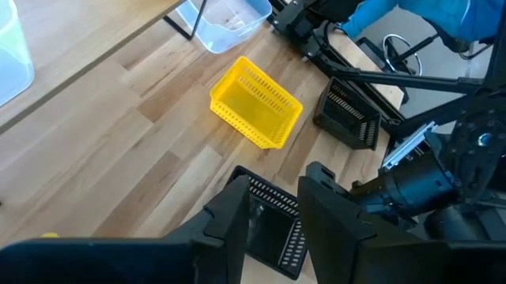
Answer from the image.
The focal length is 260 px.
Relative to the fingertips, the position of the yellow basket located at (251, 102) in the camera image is higher.
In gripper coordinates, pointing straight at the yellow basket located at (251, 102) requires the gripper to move down.
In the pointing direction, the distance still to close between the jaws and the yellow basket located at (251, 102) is 41.8 cm.
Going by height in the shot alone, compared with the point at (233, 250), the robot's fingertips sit higher.
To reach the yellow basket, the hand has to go left.
